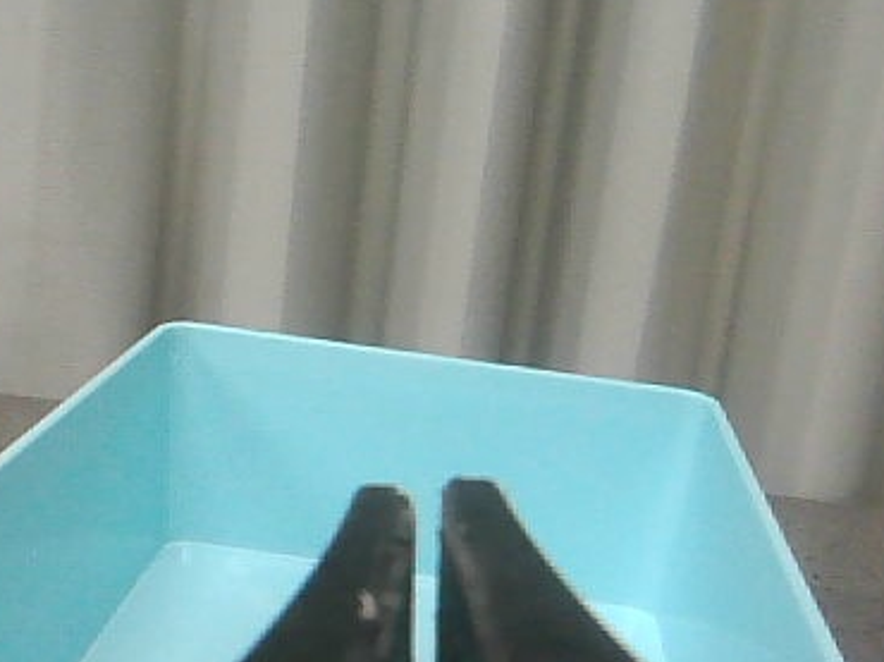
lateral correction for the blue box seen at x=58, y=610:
left
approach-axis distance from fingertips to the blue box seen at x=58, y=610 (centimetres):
23.5
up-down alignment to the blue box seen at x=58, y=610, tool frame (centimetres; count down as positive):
16.6
